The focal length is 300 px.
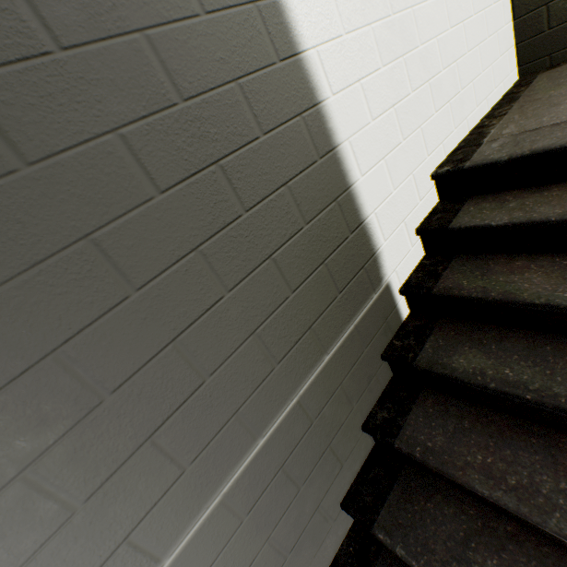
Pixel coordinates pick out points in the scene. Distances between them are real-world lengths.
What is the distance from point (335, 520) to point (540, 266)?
141 cm

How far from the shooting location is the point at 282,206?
1.03m

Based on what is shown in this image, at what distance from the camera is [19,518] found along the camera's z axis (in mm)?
639

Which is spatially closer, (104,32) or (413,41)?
(104,32)

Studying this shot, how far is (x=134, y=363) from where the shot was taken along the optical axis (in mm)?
761

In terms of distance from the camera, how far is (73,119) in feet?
2.14

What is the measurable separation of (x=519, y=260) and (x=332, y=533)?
1472 millimetres

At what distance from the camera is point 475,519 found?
1.08 m

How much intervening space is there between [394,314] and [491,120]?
4.97ft

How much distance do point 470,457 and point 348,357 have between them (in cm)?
57

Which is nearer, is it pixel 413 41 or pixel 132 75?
pixel 132 75

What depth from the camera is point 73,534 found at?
27.6 inches

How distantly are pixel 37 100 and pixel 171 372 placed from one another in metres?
0.69

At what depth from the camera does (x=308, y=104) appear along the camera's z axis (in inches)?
42.1

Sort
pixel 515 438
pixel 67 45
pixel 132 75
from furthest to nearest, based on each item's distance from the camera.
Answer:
pixel 515 438, pixel 132 75, pixel 67 45

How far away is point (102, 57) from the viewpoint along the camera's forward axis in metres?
0.68

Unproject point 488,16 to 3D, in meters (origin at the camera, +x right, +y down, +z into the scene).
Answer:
(1.41, -1.83, 2.02)

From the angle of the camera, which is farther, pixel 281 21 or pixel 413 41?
pixel 413 41

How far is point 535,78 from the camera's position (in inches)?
88.2

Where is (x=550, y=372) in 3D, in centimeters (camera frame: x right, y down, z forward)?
(95, 32, 104)

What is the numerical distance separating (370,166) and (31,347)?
4.34ft

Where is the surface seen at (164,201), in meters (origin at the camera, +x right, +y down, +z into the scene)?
(-0.31, -0.22, 0.78)

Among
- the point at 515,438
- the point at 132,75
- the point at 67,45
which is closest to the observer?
the point at 67,45
